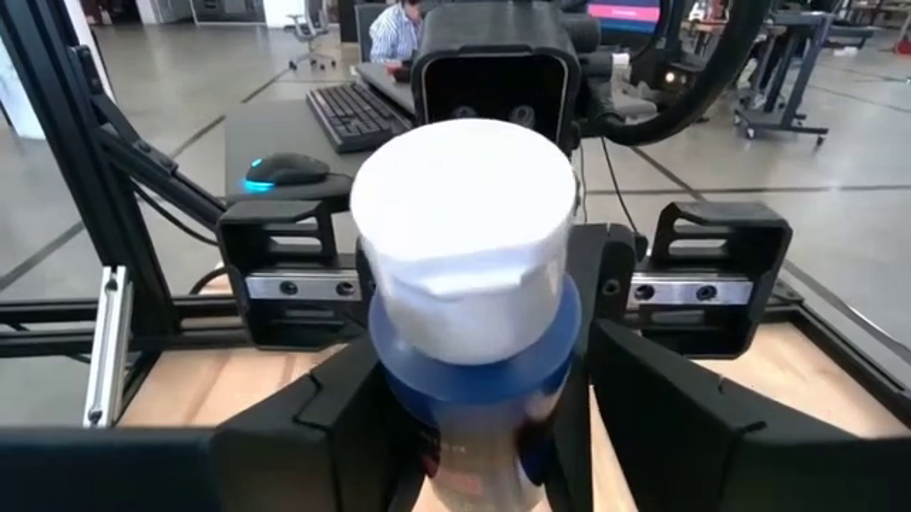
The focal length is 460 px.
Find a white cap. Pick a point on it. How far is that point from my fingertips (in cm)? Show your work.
Where the fingertips would meet: at (500, 336), depth ≈ 10.9 cm
White cap: at (463, 192), depth ≈ 6.0 cm
Ahead = object depth − fingertip depth = 6.0 − 10.9 = -4.9 cm
Right of the fingertips ≈ -1.0 cm
Down from the fingertips ≈ -2.7 cm
Total distance = √(ahead² + right² + down²) = √((-4.9)² + (-1.0)² + (-2.7)²) = 5.7 cm
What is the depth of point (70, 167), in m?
0.376
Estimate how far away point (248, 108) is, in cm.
108.0
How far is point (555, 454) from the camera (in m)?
0.094
